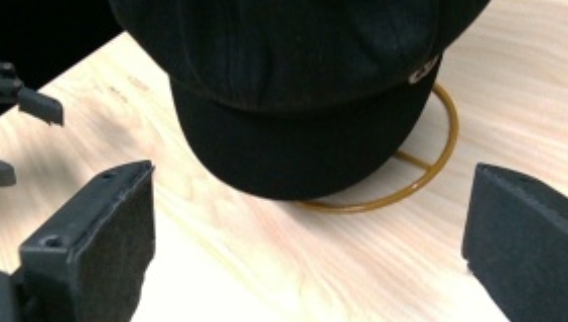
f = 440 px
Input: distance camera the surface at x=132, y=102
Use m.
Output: 0.484
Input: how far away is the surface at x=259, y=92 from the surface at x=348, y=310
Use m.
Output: 0.146
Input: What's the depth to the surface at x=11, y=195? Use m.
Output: 0.438
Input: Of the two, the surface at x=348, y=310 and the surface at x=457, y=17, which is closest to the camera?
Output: surface at x=457, y=17
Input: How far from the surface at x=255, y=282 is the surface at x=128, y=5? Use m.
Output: 0.188
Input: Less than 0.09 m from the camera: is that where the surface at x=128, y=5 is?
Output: no
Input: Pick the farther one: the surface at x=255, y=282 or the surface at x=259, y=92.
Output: surface at x=255, y=282
